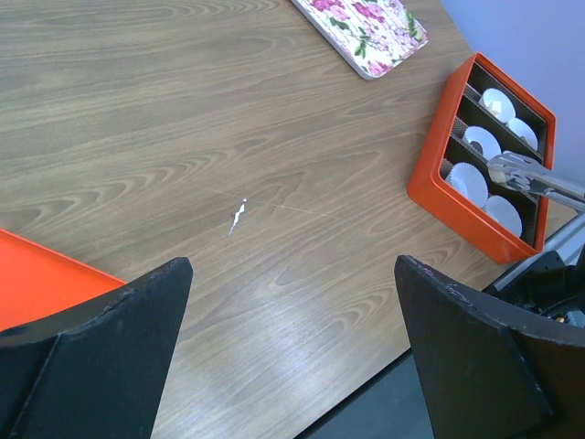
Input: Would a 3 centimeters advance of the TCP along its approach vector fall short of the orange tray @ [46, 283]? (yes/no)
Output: Yes.
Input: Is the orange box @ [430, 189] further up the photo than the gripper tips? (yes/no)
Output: Yes.
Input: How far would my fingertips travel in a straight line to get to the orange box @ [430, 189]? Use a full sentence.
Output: The gap from the gripper tips to the orange box @ [430, 189] is around 38.3 centimeters.
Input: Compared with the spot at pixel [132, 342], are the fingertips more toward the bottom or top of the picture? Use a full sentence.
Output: The fingertips are closer to the top edge than the spot at pixel [132, 342].
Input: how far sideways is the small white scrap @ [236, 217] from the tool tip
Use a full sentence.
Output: With respect to the gripper tips, the lateral displacement of the small white scrap @ [236, 217] is 6.3 centimeters to the left.
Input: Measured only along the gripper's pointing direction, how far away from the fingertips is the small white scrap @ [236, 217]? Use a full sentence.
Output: The approach depth from the fingertips to the small white scrap @ [236, 217] is about 17.5 centimeters.
